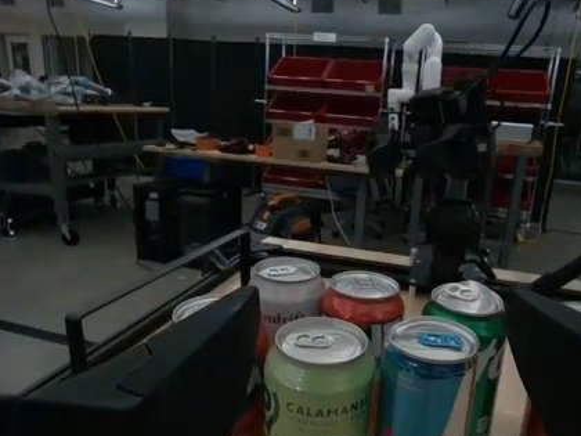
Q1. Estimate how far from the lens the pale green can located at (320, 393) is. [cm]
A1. Roughly 24.1 cm.

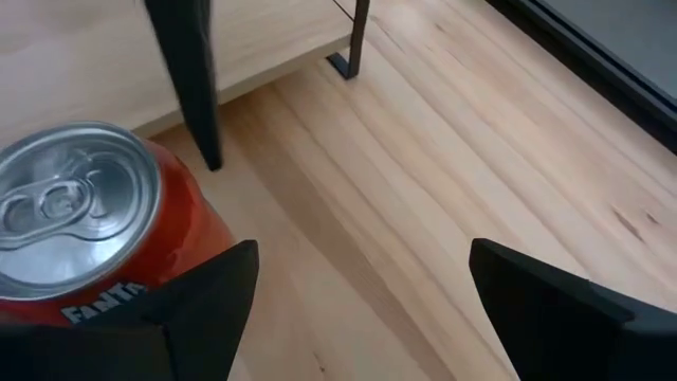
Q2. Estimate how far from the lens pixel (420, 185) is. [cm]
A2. Roughly 24.2 cm.

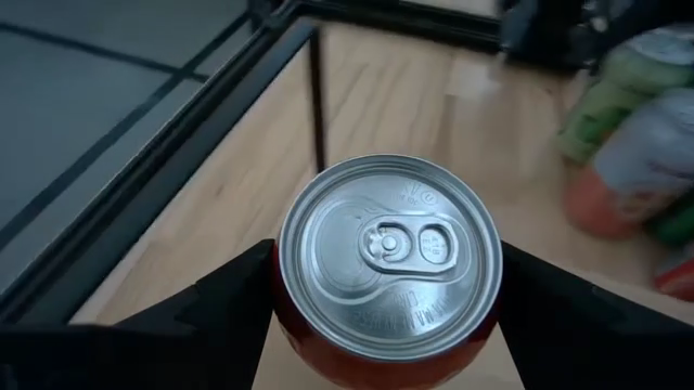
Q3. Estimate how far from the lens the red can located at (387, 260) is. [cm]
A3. Roughly 8.7 cm.

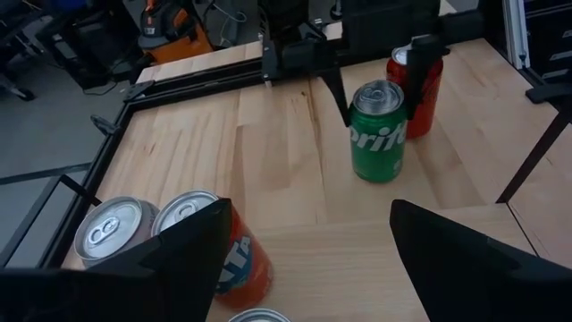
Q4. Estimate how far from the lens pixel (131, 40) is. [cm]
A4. Roughly 259.5 cm.

